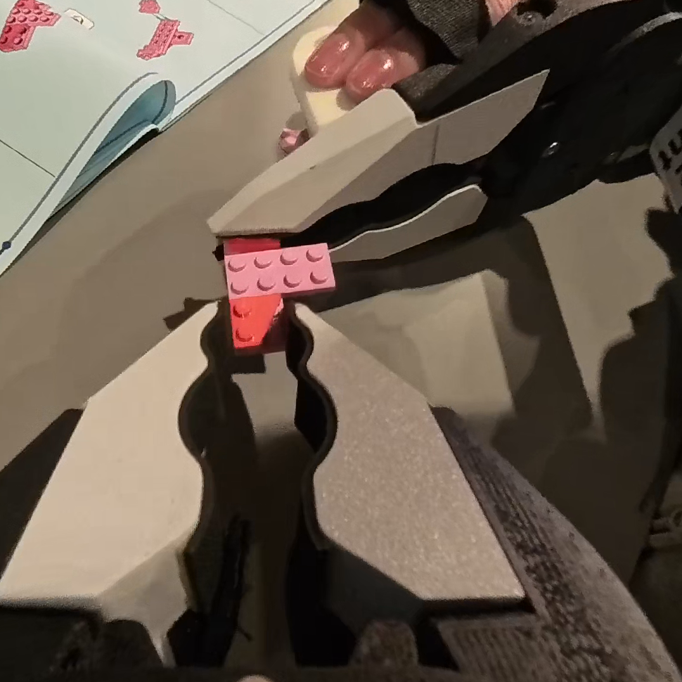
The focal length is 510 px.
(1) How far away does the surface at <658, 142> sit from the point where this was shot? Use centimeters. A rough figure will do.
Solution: 21 centimeters
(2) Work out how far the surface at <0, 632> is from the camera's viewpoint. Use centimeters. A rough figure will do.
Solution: 5 centimeters
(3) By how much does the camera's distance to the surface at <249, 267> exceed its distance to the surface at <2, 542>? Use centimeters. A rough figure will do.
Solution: 9 centimeters
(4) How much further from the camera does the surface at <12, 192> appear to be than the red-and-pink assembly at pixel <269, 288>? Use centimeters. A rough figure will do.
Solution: 3 centimeters
